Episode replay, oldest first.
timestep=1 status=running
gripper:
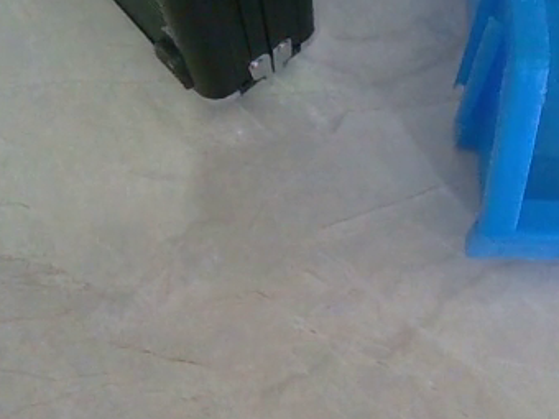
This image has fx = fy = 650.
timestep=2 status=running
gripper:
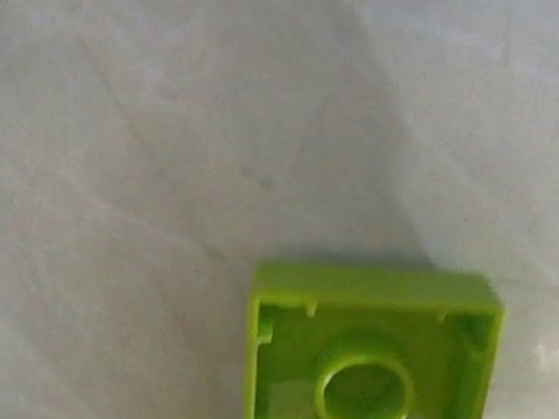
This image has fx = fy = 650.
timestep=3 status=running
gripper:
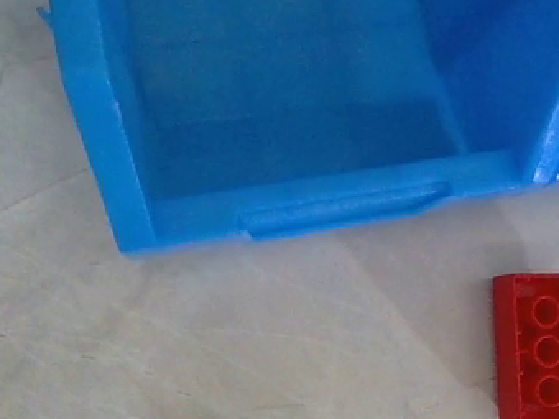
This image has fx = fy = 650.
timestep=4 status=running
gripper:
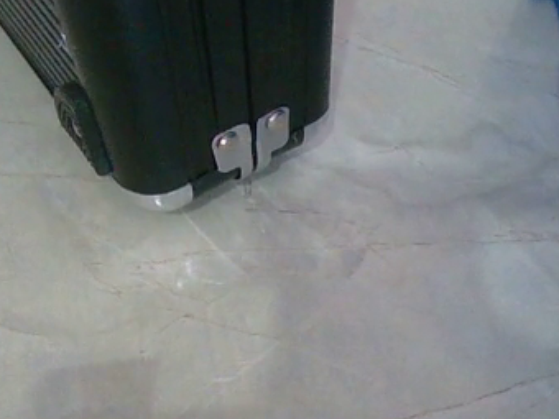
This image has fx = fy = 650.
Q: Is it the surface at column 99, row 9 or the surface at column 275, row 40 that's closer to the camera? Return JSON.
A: {"answer": "surface at column 99, row 9"}
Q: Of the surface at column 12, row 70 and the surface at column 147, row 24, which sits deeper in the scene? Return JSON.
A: {"answer": "surface at column 12, row 70"}
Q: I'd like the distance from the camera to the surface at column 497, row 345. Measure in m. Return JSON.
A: {"answer_m": 0.161}
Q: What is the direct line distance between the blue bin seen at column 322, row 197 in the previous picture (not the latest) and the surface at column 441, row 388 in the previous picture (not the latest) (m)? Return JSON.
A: {"answer_m": 0.107}
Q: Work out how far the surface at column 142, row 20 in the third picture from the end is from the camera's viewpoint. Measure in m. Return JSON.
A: {"answer_m": 0.081}
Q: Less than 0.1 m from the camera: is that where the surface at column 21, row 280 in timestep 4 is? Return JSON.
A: {"answer": false}
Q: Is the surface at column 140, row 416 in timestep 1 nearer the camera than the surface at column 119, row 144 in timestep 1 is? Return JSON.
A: {"answer": true}
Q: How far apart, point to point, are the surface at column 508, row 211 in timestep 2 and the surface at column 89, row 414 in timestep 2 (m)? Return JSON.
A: {"answer_m": 0.069}
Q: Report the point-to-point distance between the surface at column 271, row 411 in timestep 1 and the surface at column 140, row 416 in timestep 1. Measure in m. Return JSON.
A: {"answer_m": 0.054}
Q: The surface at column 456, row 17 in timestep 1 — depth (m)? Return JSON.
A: {"answer_m": 0.323}
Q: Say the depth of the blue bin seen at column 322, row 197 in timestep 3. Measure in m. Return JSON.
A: {"answer_m": 0.219}
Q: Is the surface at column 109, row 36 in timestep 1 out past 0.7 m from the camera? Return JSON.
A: {"answer": false}
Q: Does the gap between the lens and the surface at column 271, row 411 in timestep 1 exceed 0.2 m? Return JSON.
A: {"answer": true}
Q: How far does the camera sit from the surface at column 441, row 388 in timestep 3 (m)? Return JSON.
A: {"answer_m": 0.266}
